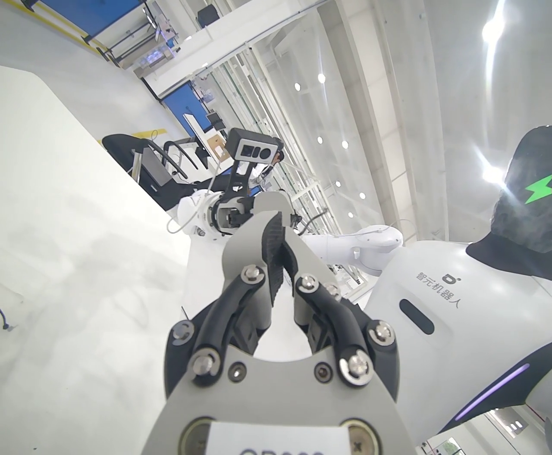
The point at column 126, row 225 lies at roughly 0.5 metres from the camera.
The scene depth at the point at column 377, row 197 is 5.2 metres.
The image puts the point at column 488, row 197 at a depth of 2.8 metres.
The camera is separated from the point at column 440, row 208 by 3.8 metres.
